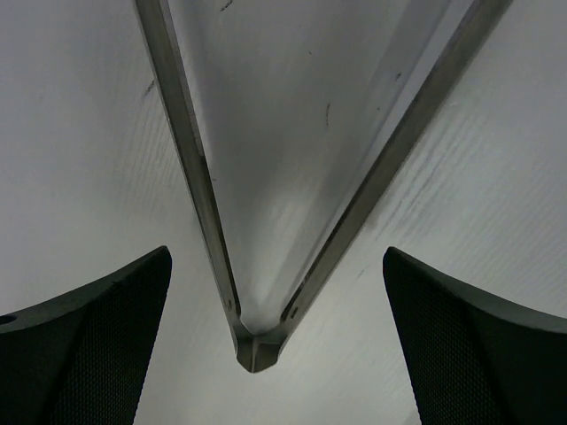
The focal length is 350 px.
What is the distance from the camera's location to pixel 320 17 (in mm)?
118

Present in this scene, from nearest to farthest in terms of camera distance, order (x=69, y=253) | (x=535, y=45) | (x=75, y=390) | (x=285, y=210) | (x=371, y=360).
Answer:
(x=75, y=390)
(x=535, y=45)
(x=285, y=210)
(x=69, y=253)
(x=371, y=360)

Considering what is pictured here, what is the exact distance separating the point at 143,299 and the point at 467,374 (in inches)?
3.93

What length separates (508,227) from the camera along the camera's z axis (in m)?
0.156

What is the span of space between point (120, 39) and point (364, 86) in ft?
0.297

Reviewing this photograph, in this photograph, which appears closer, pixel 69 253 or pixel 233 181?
pixel 233 181

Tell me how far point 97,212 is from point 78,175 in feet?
0.063

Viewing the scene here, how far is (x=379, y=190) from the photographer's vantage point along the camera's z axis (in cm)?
15.0

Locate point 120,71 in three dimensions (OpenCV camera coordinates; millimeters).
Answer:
(-62, -54, 131)

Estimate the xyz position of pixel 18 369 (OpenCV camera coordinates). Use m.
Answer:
(-0.048, 0.028, 0.063)

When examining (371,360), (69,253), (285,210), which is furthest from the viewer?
(371,360)

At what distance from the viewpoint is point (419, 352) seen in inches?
4.47

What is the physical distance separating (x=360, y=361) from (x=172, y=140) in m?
0.166

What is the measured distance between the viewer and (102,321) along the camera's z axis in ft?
0.300

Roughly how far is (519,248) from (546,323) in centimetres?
10.5

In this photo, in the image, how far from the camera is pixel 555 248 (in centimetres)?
16.1

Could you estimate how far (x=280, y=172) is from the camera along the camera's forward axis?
14.8 cm

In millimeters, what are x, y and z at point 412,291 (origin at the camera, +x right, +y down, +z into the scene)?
(44, 27, 119)

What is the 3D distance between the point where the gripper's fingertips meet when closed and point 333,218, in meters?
0.032

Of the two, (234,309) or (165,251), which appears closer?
(165,251)

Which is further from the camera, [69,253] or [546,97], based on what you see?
[69,253]

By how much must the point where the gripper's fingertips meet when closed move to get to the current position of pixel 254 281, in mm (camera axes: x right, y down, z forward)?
(-12, 17, 32)

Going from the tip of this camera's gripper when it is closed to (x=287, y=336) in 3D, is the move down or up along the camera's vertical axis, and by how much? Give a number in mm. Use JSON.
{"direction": "down", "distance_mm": 53}

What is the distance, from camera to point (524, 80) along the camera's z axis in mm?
124

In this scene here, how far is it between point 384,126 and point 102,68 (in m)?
0.110

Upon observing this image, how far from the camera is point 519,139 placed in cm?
13.6

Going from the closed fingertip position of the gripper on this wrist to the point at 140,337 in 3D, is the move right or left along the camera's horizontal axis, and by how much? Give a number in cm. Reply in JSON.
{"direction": "left", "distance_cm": 4.5}
